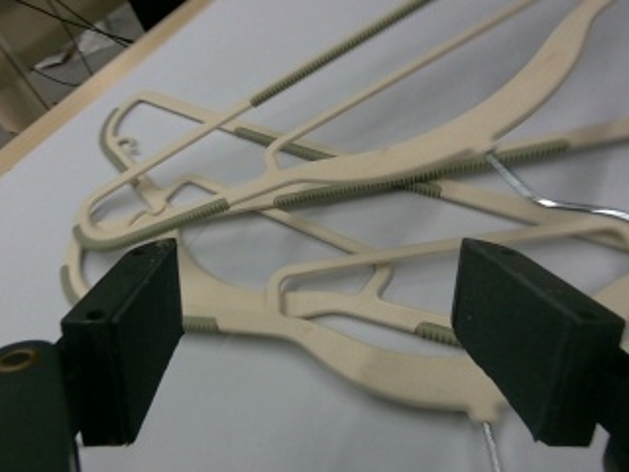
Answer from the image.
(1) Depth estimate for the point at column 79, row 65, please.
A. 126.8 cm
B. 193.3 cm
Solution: B. 193.3 cm
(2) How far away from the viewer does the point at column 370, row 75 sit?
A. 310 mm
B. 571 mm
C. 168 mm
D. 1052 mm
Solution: A. 310 mm
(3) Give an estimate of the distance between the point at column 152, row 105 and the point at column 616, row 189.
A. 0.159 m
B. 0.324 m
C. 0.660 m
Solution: B. 0.324 m
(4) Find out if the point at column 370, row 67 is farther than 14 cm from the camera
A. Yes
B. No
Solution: A. Yes
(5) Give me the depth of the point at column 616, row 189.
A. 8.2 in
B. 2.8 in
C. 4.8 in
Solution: A. 8.2 in
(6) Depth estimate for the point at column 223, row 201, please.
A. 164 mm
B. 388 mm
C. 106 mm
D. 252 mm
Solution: D. 252 mm
